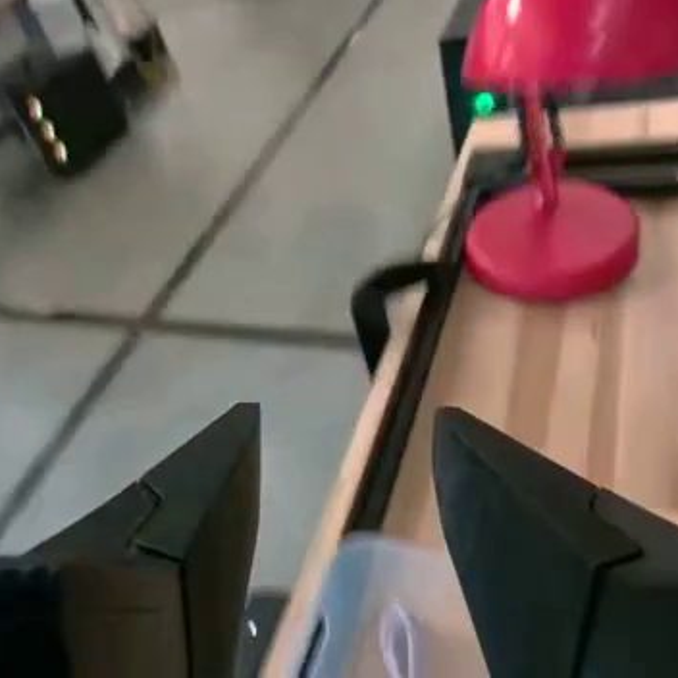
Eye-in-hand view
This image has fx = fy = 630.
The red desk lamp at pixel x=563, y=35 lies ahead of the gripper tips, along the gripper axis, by 21.1 centimetres.
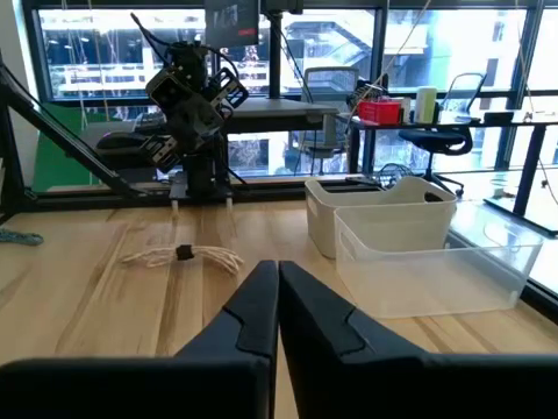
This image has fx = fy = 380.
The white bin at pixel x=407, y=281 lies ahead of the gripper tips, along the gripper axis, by 23.9 centimetres.
